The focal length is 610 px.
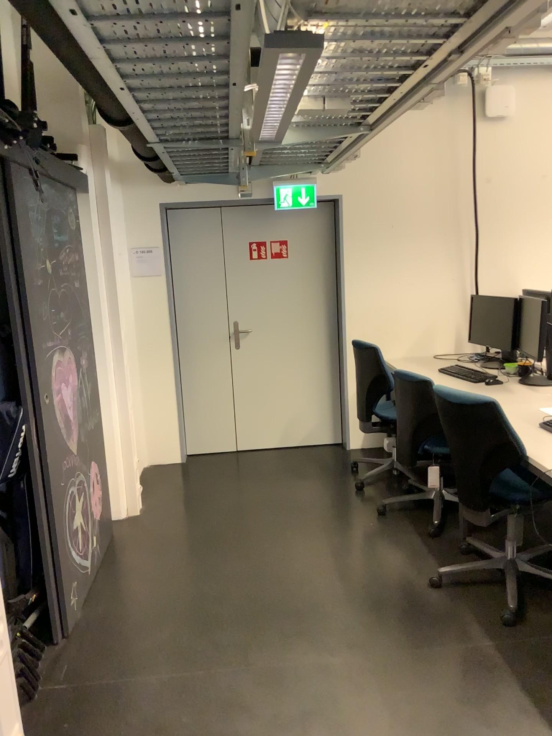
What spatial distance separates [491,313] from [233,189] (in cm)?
206

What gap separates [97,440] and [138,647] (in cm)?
123

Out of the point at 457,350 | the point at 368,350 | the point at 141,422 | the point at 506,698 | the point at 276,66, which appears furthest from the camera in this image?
the point at 457,350

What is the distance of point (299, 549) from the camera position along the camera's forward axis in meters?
3.34

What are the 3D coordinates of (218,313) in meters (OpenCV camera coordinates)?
(-0.45, -0.37, 4.93)

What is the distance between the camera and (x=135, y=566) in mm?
3240

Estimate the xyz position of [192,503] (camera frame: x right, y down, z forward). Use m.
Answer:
(-0.54, 0.95, 4.03)

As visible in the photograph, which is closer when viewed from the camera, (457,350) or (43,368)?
(43,368)

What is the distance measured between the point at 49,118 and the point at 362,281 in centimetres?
250

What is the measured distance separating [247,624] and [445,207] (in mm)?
3425

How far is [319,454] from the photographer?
16.2 feet

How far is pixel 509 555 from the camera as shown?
268 centimetres

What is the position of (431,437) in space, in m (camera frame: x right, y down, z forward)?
(0.89, 0.44, 3.47)

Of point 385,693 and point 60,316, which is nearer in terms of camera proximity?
point 385,693

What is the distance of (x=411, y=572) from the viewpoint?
3.05 m

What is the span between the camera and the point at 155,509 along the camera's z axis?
3959 millimetres

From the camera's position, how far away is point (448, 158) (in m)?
4.65

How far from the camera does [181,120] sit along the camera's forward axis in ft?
7.50

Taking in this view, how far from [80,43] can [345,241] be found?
11.2ft

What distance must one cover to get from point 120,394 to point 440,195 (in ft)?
9.24

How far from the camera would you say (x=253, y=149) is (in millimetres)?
2912

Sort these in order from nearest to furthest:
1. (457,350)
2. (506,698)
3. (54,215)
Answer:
(506,698) → (54,215) → (457,350)
